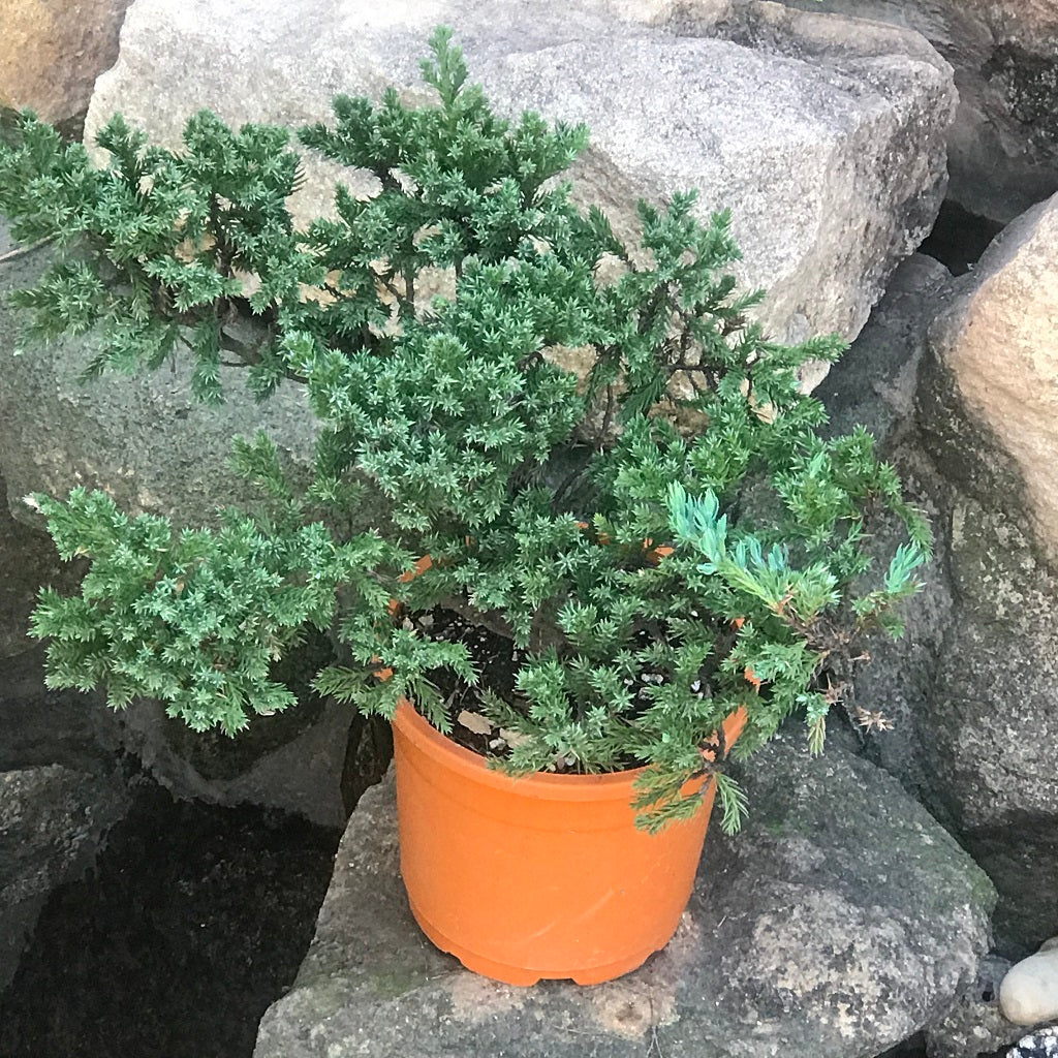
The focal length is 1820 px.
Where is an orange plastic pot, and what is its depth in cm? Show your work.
Location: (536, 862)
Opposite edges: (397, 804), (679, 915)
Span in pixels = sqrt((679 - 397)^2 + (915 - 804)^2) = 303 px
Real span ≈ 14.8 cm
Depth = focal length * real span / span in pixels = 1820 * 14.8 / 303 = 88.9 cm
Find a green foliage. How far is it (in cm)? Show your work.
Location: (457, 442)
Opposite edges: (0, 208), (895, 626)
Span in pixels = sqrt((895 - 0)^2 + (626 - 208)^2) = 988 px
Real span ≈ 42.2 cm
Depth = focal length * real span / span in pixels = 1820 * 42.2 / 988 = 77.7 cm
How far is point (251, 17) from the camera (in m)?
1.027
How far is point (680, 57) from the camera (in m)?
0.978
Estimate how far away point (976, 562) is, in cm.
103.3
